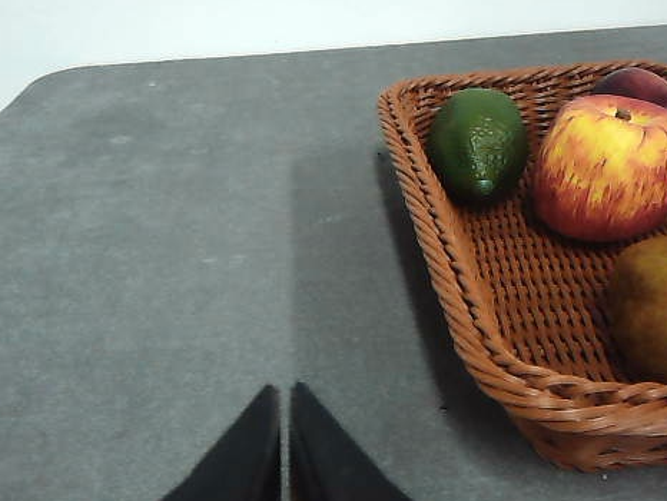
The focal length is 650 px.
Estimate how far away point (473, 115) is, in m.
0.362
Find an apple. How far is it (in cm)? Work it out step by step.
Pixel: (610, 171)
Edges: (591, 240), (630, 97)
Size in pixels = √((630 - 591)² + (240 - 97)²) = 148 px
True size ≈ 7.4 cm
Depth = focal length × true size / size in pixels = 650 × 7.4 / 148 = 32.5 cm
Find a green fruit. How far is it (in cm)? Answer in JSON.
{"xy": [477, 139], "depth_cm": 35.3}
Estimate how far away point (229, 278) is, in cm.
35.6
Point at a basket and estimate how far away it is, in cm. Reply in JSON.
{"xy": [518, 288], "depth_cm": 31.6}
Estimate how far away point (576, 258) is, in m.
0.333
